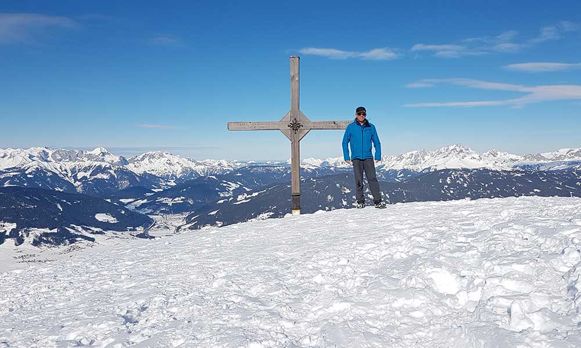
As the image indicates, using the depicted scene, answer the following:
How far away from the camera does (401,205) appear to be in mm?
13328

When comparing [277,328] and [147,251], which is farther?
[147,251]

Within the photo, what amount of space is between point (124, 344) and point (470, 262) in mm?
5482

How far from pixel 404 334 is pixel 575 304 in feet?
6.76

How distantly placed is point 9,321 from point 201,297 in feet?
10.2

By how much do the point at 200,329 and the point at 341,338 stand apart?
6.43 feet

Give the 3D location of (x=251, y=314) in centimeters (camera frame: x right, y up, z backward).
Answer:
(-60, -214, -507)

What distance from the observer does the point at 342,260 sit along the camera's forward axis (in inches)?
276

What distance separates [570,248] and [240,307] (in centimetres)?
530

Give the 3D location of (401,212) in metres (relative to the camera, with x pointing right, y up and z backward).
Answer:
(3.74, -1.30, -11.22)

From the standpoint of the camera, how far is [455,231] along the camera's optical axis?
301 inches

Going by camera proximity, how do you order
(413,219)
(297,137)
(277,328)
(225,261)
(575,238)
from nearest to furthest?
(277,328), (575,238), (225,261), (413,219), (297,137)

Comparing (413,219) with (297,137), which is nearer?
(413,219)

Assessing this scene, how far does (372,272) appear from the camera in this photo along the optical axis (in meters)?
6.22

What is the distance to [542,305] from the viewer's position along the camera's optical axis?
421cm

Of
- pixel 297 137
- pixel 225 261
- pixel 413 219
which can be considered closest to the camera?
pixel 225 261

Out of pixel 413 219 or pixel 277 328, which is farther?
pixel 413 219

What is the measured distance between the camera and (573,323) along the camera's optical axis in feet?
12.3

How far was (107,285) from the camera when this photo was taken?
7.08 m

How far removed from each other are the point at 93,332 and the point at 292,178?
33.9 ft

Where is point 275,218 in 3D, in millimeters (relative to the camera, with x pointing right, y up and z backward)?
(-623, -1894, -14055)

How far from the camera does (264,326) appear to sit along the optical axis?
470 centimetres

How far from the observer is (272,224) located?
12430 millimetres
